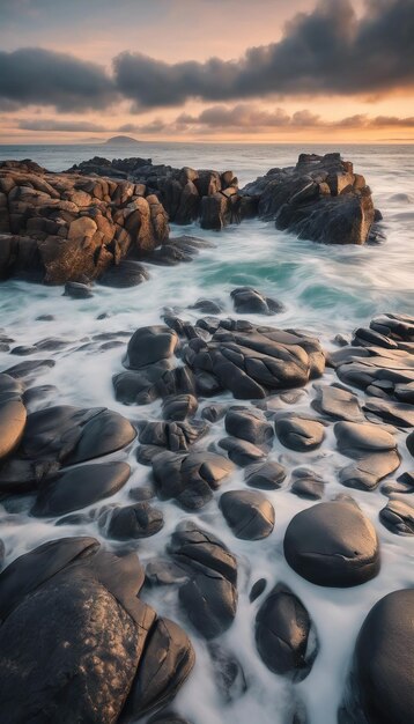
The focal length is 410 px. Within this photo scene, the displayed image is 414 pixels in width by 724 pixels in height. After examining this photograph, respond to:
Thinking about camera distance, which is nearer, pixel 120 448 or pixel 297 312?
pixel 120 448

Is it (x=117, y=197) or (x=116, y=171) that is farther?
(x=116, y=171)

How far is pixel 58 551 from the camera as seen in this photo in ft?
10.6

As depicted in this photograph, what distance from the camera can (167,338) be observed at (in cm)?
702

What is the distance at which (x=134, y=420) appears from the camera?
5.36 metres

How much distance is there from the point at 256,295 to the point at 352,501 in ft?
21.8

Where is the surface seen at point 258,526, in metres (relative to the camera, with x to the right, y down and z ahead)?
(0.45, 1.45, 3.59)

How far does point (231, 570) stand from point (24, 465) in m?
2.53

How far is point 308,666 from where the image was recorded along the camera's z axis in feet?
8.59

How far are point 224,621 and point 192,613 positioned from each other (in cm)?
23

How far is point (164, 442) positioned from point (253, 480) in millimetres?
1201

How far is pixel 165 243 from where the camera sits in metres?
15.0

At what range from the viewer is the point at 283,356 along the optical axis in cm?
630

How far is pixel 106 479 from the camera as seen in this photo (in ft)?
13.7

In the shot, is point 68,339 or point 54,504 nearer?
point 54,504

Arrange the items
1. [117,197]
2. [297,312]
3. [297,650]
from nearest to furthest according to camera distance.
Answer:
[297,650]
[297,312]
[117,197]

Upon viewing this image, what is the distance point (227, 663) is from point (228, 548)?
0.86 m

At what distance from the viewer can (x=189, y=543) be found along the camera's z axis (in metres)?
3.43

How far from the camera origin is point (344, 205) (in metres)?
16.2

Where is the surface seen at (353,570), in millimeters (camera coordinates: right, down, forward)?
(1093, 1559, 3051)

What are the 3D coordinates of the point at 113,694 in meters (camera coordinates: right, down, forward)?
(-0.51, 1.82, 2.23)

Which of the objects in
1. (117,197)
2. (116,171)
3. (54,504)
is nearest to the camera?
(54,504)

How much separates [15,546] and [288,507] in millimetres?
2464
